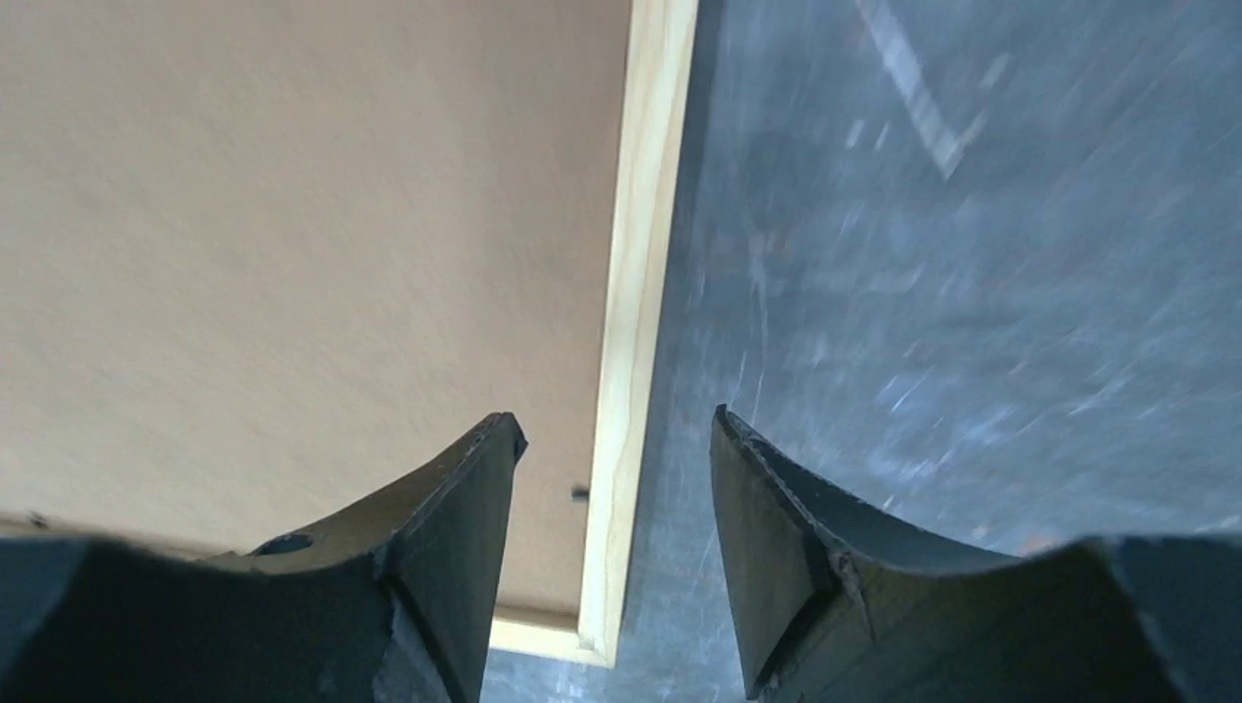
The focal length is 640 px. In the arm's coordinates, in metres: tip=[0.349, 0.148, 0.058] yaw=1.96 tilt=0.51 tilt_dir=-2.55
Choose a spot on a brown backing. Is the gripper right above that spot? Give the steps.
Brown backing: pixel (308, 183)
Where the gripper would land: (630, 346)
Gap right in the image ≈ -0.095 m
Gap up in the image ≈ 0.049 m
Image right, in the arm's axes = (cos(yaw), sin(yaw)) = (cos(1.96), sin(1.96)) = (-0.379, 0.925)
Image up, in the arm's axes = (-sin(yaw), cos(yaw)) = (-0.925, -0.379)
Move = gap right · image right + gap up · image up = -0.095 · (-0.379, 0.925) + 0.049 · (-0.925, -0.379) = (-0.009, -0.106) m
Goal = tip + move = (0.349, 0.148) + (-0.009, -0.106) = (0.340, 0.042) m
Length of the move = √((-0.009)² + (-0.106)²) = 0.106 m
Lined up (within 0.02 m)? 0.106 ≥ 0.02, so no
